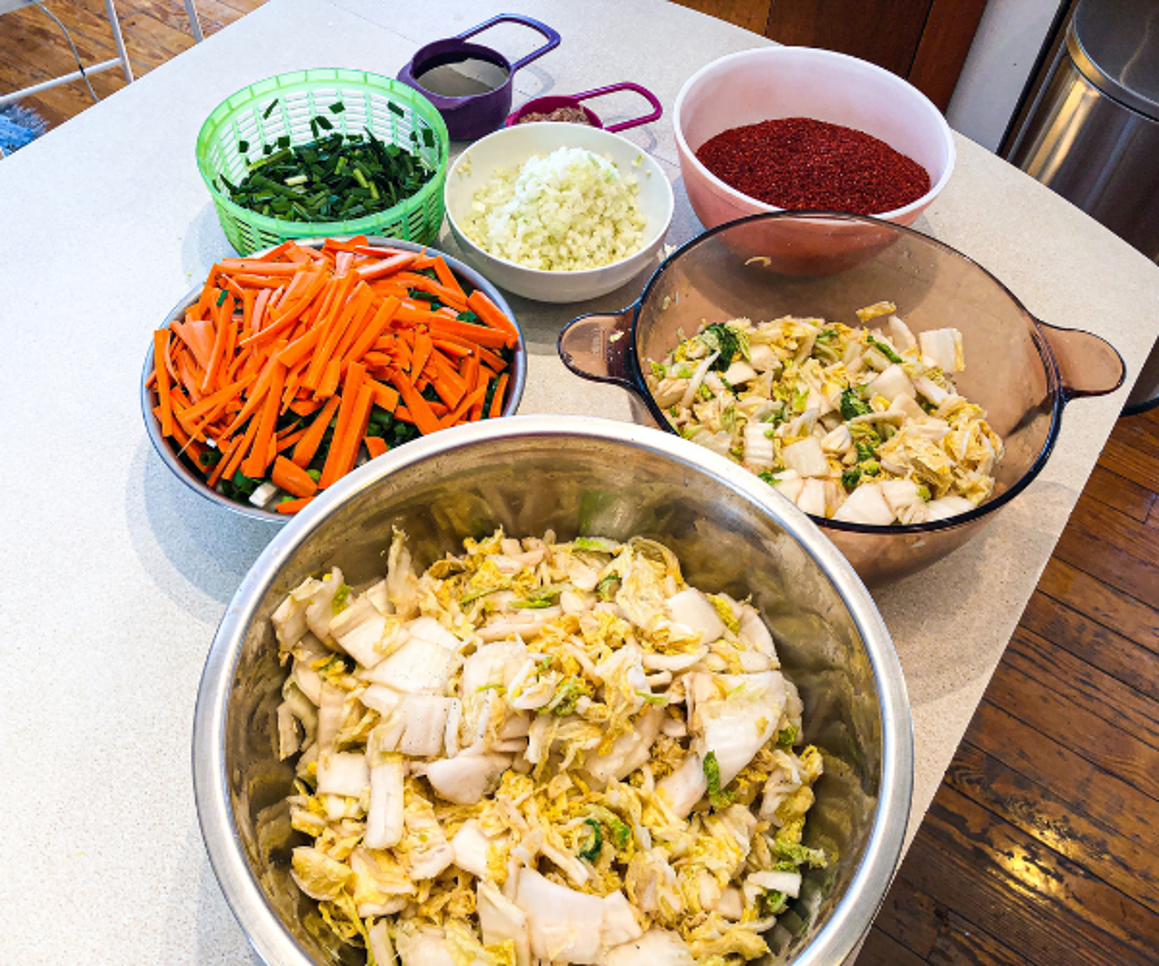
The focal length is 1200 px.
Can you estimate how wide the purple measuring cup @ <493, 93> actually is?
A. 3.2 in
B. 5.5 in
A.

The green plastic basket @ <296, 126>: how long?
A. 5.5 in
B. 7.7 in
B.

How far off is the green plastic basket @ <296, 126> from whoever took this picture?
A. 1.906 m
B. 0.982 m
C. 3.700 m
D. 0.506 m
B.

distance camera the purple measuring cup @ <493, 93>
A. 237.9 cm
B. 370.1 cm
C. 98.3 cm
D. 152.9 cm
C.

